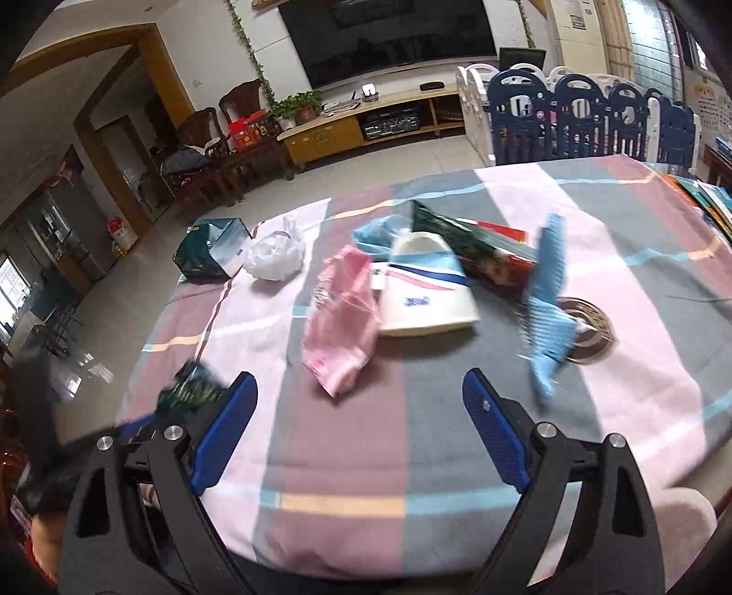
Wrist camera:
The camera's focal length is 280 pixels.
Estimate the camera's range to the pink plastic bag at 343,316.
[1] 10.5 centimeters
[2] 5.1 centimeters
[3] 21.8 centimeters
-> [3]
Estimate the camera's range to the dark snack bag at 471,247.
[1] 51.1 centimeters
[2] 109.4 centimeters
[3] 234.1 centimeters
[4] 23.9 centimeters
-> [4]
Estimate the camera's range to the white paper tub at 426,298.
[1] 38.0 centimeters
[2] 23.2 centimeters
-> [2]
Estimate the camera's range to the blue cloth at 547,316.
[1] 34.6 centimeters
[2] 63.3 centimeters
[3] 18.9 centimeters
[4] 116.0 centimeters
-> [3]
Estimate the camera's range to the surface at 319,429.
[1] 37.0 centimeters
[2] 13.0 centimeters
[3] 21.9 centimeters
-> [3]
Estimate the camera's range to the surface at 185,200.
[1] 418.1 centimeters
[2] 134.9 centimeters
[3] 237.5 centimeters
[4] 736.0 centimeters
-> [3]
